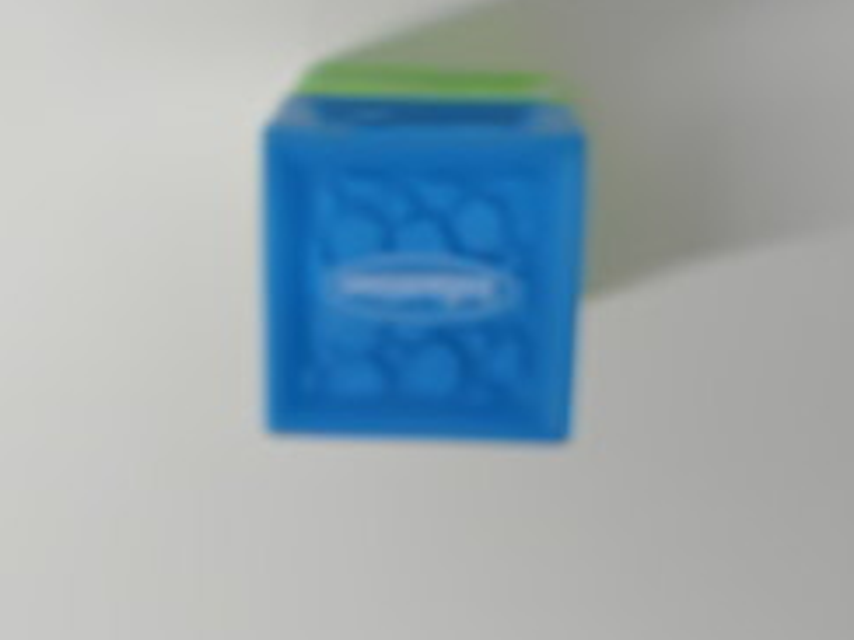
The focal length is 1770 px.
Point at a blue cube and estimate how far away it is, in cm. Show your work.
Location: (425, 215)
Opposite edges: (271, 260), (578, 269)
Size in the image = sqrt((578 - 271)^2 + (269 - 260)^2) = 307 px
Real size ≈ 5.2 cm
Distance = focal length * real size / size in the image = 1770 * 5.2 / 307 = 30.0 cm
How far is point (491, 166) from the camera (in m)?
0.293
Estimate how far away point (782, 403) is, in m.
0.413
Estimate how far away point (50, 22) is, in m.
0.392
